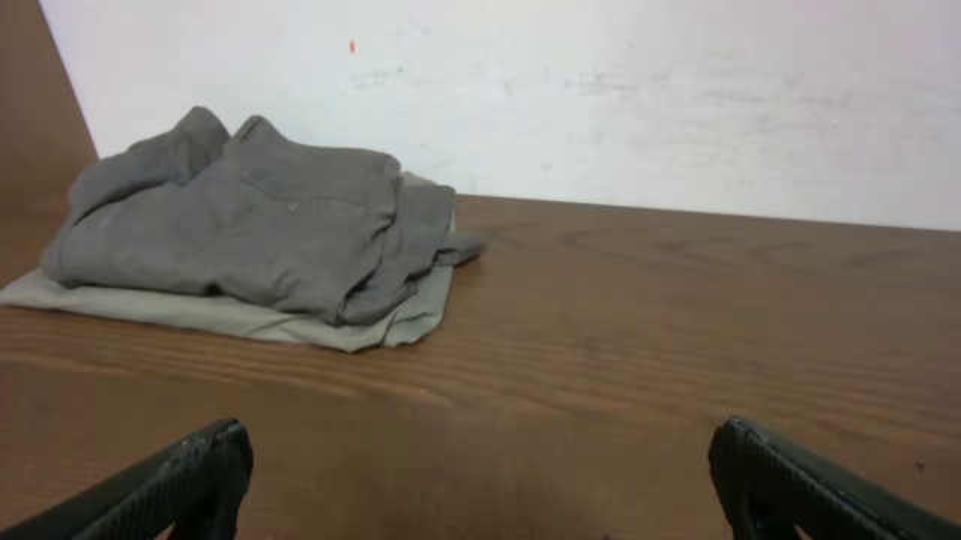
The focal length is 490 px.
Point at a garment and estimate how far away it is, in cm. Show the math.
Location: (265, 219)
Endpoints: (71, 189), (480, 247)
Apparent size = √((480 - 71)² + (247 - 189)²) = 413 px
Physical size ≈ 34.1 cm
Distance from the camera = focal length · physical size / apparent size = 490 · 34.1 / 413 = 40.5 cm
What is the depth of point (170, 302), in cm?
35.5
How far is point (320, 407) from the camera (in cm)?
31.3
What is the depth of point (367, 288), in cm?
35.4
